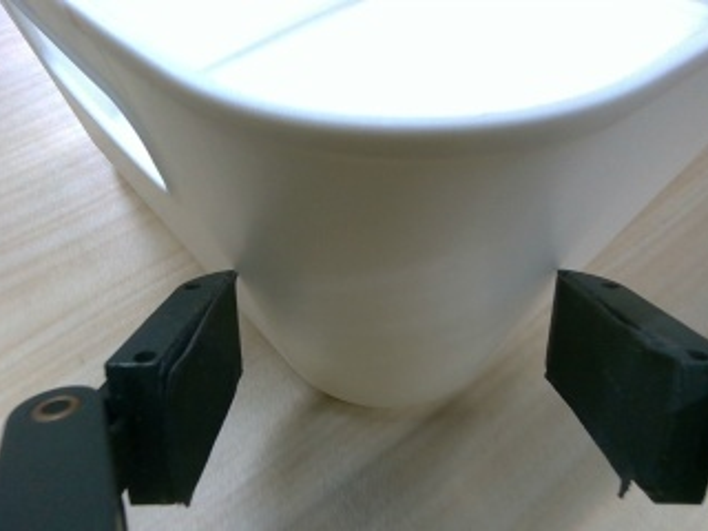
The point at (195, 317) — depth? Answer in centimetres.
Its depth is about 7.7cm.

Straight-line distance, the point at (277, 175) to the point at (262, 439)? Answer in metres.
Straight line: 0.085m.

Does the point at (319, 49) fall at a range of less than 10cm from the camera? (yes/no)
No.

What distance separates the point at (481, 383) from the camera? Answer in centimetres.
The point at (481, 383) sits about 13.0cm away.

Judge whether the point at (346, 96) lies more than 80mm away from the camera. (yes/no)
Yes.

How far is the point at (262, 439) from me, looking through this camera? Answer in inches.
Approximately 4.8in.

